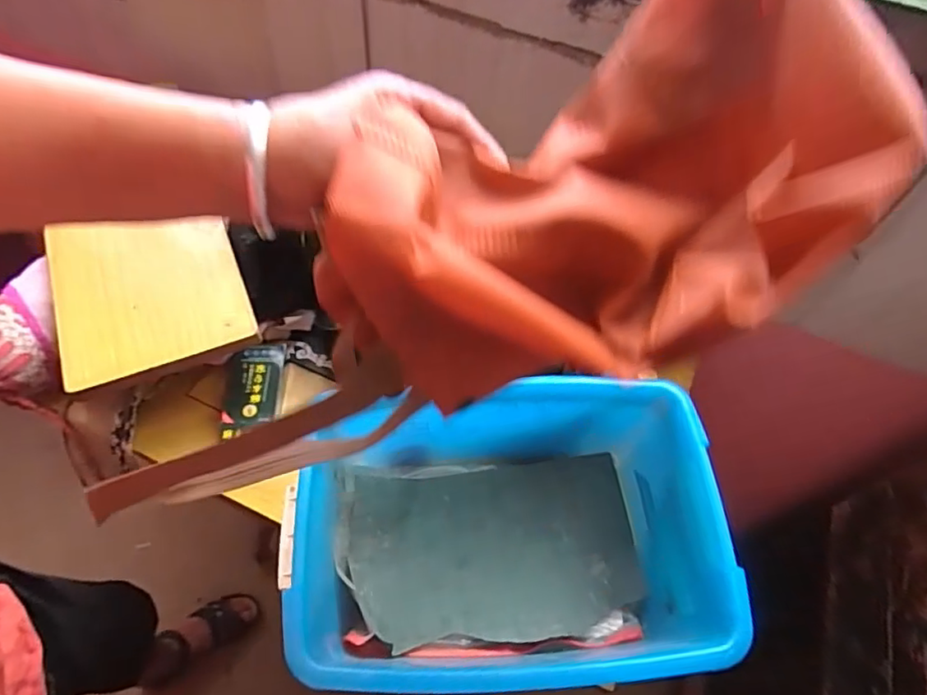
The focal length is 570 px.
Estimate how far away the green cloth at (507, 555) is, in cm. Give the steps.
Edges: (336, 567), (638, 554)
Real size ≈ 28.1 cm
Size in the image = √((638 − 336)² + (567 − 554)²) = 302 px
Depth = focal length × real size ÷ size in the image = 570 × 28.1 ÷ 302 = 53.0 cm
